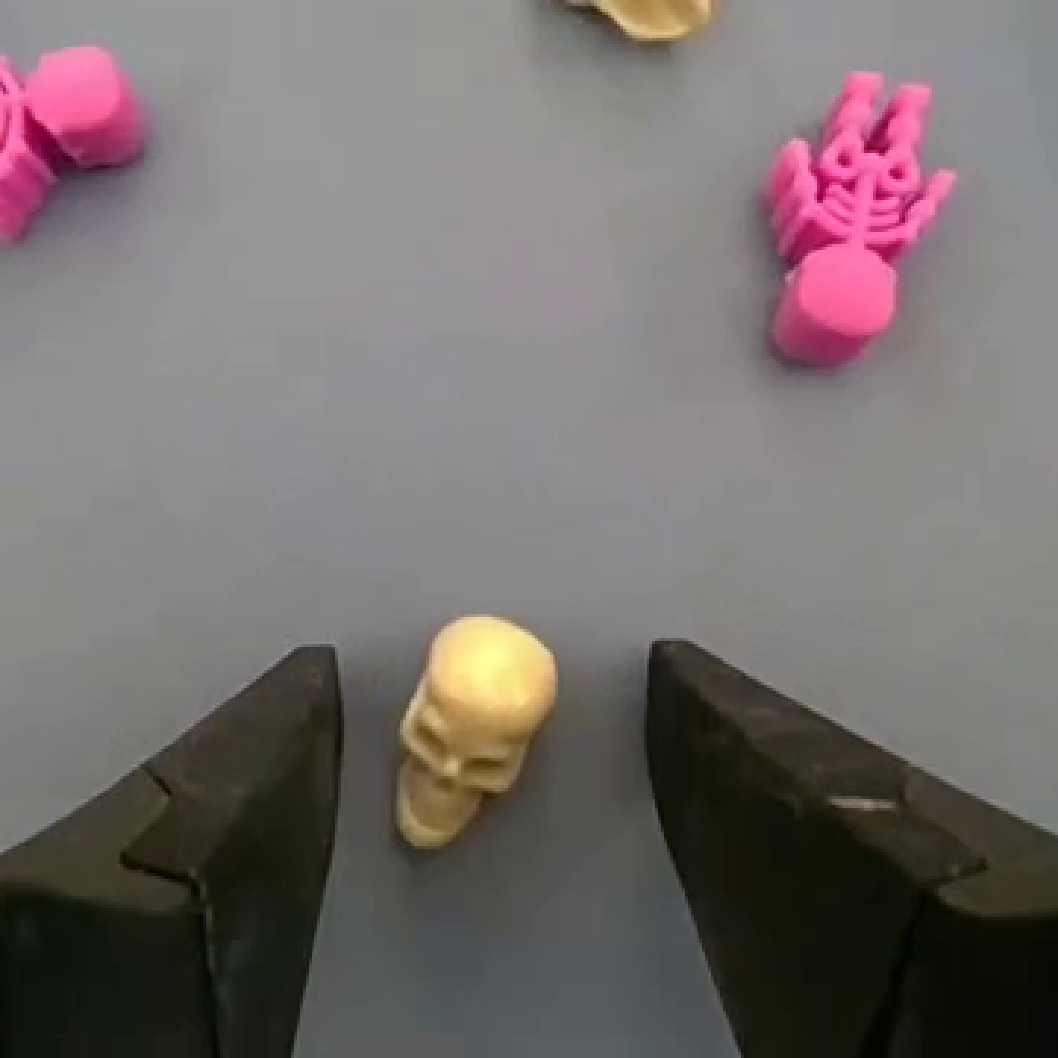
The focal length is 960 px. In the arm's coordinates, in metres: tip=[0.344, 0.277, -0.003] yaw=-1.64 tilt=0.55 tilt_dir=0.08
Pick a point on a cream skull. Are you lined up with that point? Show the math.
Cream skull: at (471, 721)
Spot straight below the gripper: (501, 695)
Offset right in the image ≈ -0.003 m
Offset up in the image ≈ -0.003 m
Image right, in the arm's axes = (cos(yaw), sin(yaw)) = (cos(-1.64), sin(-1.64)) = (-0.069, -0.998)
Image up, in the arm's axes = (-sin(yaw), cos(yaw)) = (0.998, -0.069)
Move = offset right × image right + offset up × image up = -0.003 × (-0.069, -0.998) + (-0.003) × (0.998, -0.069) = (-0.003, 0.003) m
Goal = tip + move = (0.344, 0.277) + (-0.003, 0.003) = (0.341, 0.280) m
Length of the move = √((-0.003)² + 0.003²) = 0.004 m
Lined up (within 0.02 m)? 0.004 < 0.02, so yes
